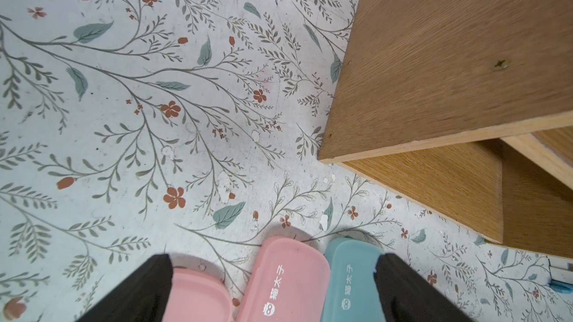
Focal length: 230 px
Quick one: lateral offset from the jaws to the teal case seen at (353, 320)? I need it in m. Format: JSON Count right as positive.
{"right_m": 0.070}
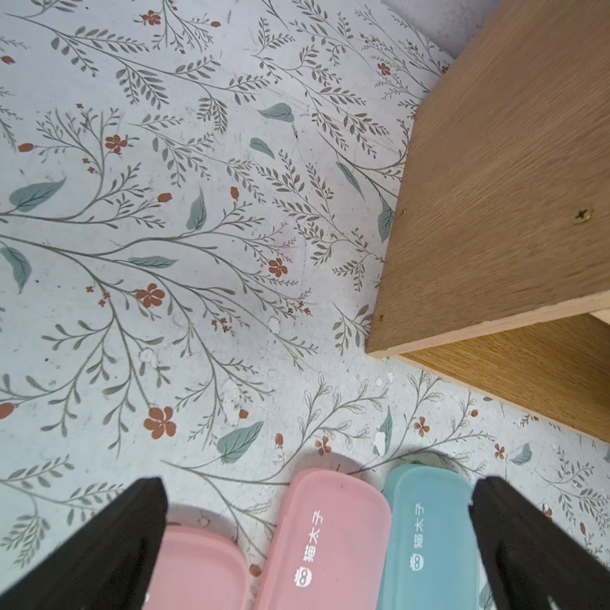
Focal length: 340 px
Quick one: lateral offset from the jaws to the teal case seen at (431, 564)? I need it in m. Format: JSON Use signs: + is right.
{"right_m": 0.069}
